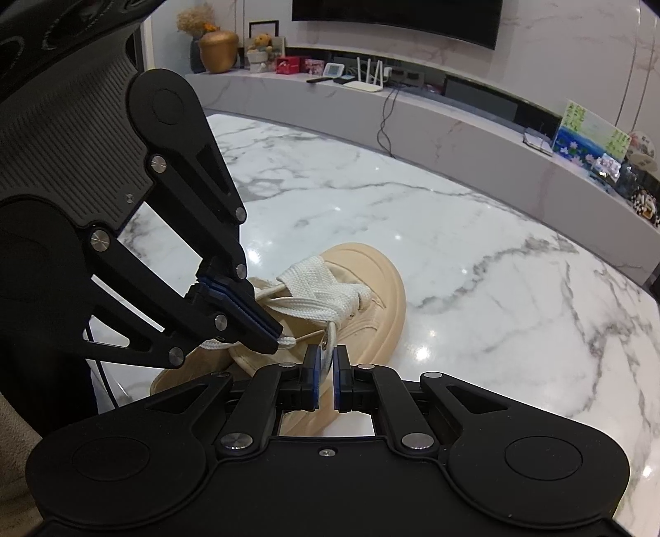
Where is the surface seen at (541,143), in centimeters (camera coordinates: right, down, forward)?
(102.6, -64.7, 112.0)

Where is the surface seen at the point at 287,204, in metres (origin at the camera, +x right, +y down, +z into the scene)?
(-0.058, -0.105, 0.429)

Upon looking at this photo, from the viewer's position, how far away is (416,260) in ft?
1.193

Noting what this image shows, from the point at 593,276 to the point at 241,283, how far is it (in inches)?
20.83

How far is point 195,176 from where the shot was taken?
0.121 meters

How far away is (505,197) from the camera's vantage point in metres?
1.283

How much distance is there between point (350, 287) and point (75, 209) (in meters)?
0.180

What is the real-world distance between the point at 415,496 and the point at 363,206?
420 mm

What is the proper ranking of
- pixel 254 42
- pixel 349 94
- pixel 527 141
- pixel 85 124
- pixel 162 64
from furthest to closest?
pixel 162 64 > pixel 254 42 > pixel 349 94 > pixel 527 141 > pixel 85 124

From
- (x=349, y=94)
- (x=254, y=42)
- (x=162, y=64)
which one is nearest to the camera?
(x=349, y=94)

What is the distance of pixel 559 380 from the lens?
25.0cm

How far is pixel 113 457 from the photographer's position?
0.041m

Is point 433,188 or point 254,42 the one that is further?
point 254,42

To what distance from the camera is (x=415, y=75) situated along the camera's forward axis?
54.50 inches

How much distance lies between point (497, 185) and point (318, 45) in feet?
4.530

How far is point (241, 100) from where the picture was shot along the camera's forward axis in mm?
1863

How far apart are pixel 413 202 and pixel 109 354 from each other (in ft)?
1.470

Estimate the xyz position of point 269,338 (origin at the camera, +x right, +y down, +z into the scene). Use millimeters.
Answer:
(-30, 31, 158)

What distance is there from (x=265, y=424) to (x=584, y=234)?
1631 millimetres

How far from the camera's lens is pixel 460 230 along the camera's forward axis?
414mm

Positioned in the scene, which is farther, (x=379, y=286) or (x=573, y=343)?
(x=573, y=343)

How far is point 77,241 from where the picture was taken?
0.236 ft

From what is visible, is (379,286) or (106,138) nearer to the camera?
(106,138)
